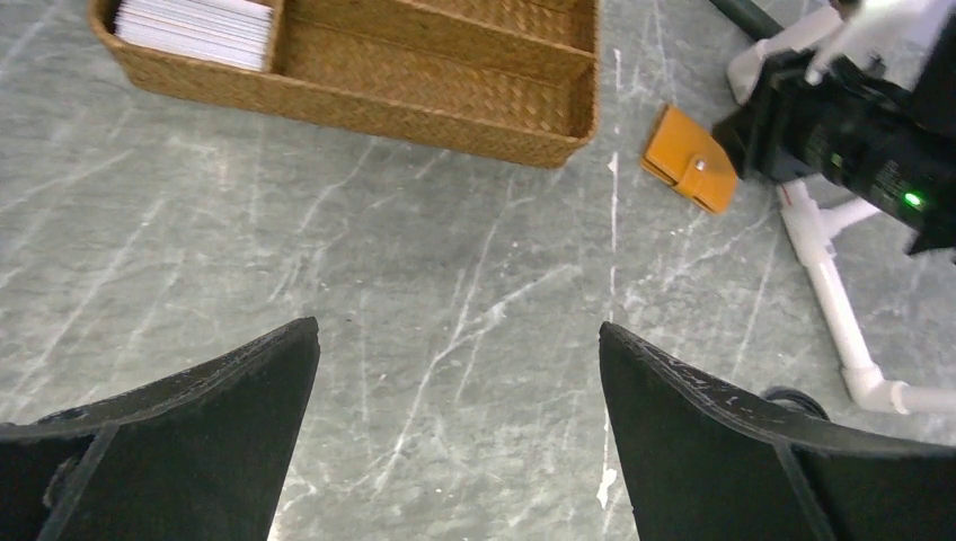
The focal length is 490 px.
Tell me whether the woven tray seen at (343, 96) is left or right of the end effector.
left
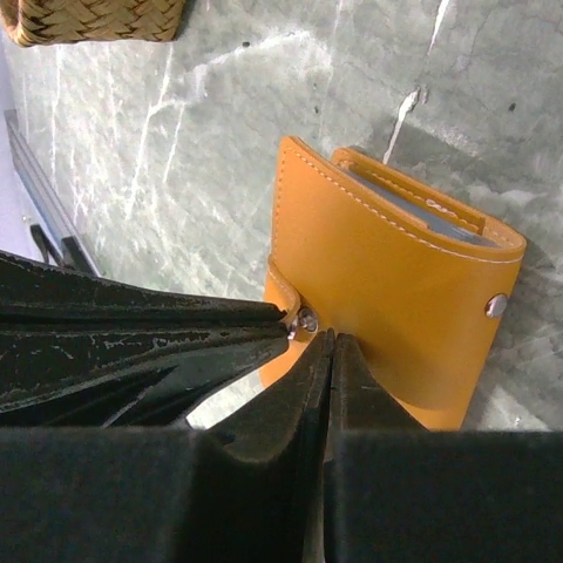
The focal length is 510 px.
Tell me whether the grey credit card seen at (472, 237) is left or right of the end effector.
right
